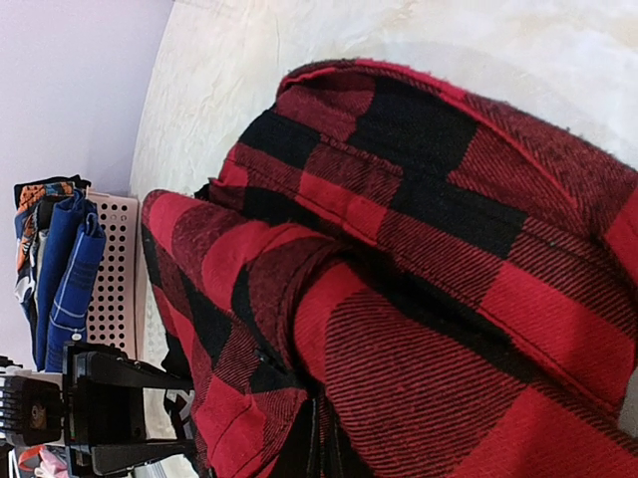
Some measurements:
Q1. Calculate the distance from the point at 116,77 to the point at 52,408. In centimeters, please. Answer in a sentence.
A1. The estimated distance from the point at 52,408 to the point at 116,77 is 58.9 cm.

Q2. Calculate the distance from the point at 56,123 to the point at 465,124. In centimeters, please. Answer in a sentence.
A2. The point at 56,123 and the point at 465,124 sit about 67.8 cm from each other.

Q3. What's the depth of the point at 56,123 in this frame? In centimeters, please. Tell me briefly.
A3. The point at 56,123 sits 47.1 cm from the camera.

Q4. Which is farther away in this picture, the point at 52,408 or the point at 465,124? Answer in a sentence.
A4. Looking at the point at 52,408 and the point at 465,124, the one further back is the point at 52,408.

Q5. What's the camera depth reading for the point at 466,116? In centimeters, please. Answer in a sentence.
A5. Measured from the camera, the point at 466,116 is 8.2 cm away.

